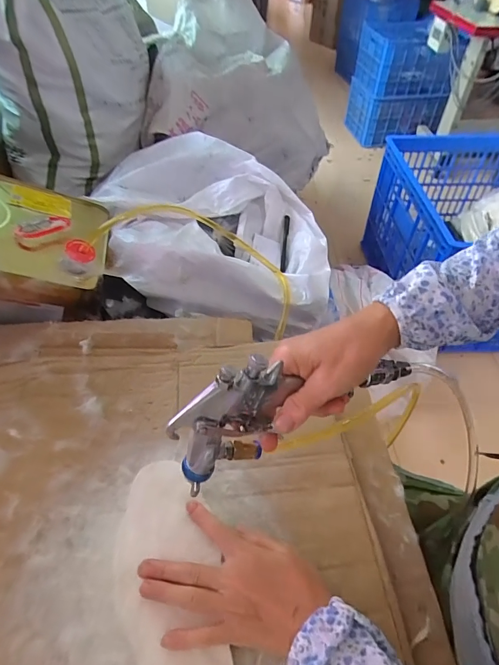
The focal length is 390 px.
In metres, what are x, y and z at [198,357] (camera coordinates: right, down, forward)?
(-0.071, 0.034, 0.548)

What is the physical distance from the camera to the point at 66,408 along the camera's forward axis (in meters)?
0.474

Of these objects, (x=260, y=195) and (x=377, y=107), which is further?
(x=377, y=107)

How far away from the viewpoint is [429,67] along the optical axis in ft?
7.082

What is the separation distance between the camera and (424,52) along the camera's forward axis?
2127 mm

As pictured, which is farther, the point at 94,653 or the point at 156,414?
the point at 156,414

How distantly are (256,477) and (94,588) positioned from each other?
0.185 m

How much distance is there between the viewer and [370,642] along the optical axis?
0.287 metres

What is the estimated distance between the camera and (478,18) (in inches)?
75.09

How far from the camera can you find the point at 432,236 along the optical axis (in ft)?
4.124

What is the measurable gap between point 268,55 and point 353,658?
1.279 m

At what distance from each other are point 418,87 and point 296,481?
2.565 meters

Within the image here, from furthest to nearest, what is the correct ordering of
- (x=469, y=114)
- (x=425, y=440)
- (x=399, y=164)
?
1. (x=469, y=114)
2. (x=399, y=164)
3. (x=425, y=440)

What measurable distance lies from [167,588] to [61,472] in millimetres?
176

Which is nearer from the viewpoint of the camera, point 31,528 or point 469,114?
point 31,528

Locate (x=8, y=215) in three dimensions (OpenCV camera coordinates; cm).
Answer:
(-39.4, -19.2, 64.3)

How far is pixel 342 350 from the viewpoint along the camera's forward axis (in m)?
0.290

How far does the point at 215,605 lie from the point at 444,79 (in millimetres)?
2772

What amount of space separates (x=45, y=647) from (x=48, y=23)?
951 millimetres

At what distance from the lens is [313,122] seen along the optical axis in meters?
1.139

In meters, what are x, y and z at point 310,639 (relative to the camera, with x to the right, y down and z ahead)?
(0.045, 0.228, 0.292)

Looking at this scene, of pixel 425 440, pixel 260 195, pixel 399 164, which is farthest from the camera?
pixel 399 164

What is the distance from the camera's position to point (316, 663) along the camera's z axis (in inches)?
10.96
